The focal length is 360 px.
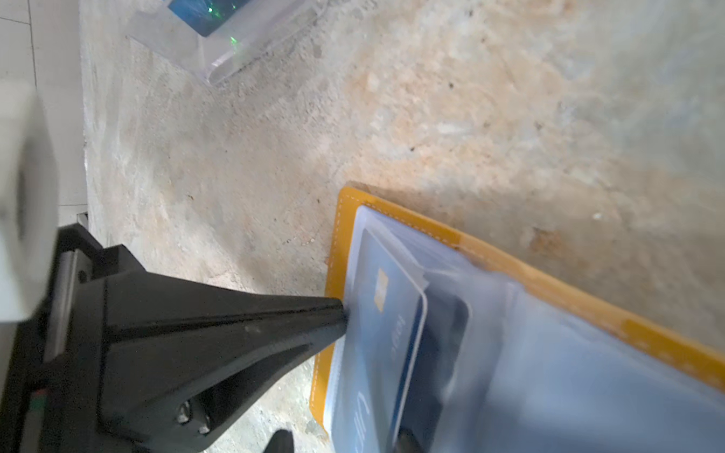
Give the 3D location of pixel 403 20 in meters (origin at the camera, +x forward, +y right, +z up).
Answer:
(0.124, 0.013, 0.063)

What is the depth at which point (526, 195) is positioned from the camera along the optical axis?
0.102 metres

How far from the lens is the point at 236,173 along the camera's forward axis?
0.679 ft

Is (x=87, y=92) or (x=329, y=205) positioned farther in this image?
(x=87, y=92)

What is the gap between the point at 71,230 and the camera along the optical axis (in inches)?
4.94

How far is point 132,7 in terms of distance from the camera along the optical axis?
296 mm

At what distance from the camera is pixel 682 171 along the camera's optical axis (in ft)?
0.266

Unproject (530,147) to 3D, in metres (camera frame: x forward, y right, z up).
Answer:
(0.100, 0.044, 0.019)

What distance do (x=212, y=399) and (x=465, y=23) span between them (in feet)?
0.494

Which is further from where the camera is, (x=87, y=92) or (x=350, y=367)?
(x=87, y=92)

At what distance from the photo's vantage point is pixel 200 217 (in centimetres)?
24.6

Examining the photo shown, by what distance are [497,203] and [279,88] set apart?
0.115 meters

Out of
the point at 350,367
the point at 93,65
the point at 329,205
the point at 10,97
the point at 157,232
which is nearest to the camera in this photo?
the point at 10,97

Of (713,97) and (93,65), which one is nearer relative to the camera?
(713,97)

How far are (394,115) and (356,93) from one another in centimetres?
2.0

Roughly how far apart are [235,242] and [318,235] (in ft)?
0.254

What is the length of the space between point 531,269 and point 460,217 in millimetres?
25

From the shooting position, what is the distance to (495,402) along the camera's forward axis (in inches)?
4.05

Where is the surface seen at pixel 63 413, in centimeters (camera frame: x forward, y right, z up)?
(8.6, -7.8, -4.5)

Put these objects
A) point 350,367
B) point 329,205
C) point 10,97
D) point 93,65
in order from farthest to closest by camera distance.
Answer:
point 93,65 → point 329,205 → point 350,367 → point 10,97

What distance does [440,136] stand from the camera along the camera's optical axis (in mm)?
118

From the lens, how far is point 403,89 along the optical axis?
0.126m

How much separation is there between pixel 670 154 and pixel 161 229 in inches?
12.82
